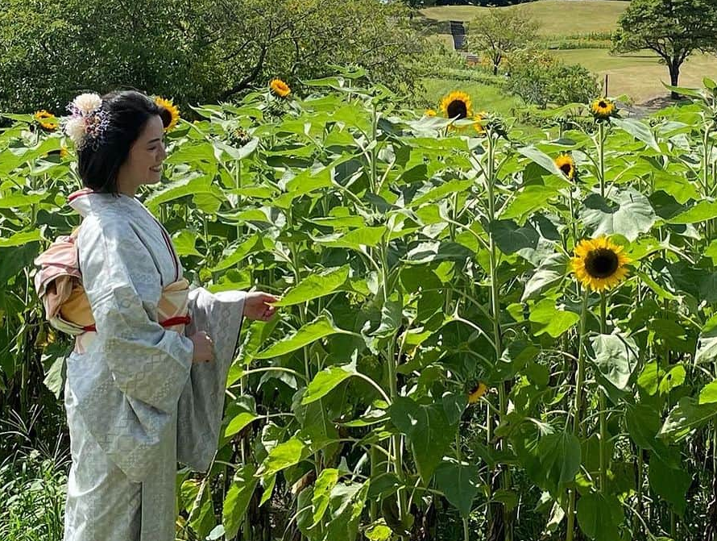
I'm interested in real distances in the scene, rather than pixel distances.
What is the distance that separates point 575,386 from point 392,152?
0.78 metres

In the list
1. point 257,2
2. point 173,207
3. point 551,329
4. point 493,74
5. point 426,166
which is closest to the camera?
point 551,329

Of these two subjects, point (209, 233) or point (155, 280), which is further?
point (209, 233)

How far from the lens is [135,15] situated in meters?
18.5

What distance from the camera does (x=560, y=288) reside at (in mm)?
2354

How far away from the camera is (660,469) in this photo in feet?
7.48

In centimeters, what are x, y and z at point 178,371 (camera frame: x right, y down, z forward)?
(-37, 21, 227)

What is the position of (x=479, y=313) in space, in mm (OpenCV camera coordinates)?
(272, 96, 2481)

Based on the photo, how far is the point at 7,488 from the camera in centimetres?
363

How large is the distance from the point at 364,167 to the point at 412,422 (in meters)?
0.75

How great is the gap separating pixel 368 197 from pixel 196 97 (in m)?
16.3

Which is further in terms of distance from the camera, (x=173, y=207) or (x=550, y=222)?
(x=173, y=207)

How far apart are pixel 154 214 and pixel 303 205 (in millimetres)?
647

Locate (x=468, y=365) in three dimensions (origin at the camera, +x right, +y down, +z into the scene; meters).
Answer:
(0.24, 0.20, 2.37)

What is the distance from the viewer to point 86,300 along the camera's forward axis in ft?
7.71

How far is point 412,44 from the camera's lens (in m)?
21.6

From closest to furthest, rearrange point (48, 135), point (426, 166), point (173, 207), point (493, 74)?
point (426, 166) < point (173, 207) < point (48, 135) < point (493, 74)

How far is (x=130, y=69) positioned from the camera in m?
17.9

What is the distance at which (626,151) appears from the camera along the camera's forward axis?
273 cm

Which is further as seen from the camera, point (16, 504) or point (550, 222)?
point (16, 504)

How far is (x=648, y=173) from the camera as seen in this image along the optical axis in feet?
8.69

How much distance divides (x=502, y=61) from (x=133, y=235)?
37931 mm

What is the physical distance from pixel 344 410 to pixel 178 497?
58cm
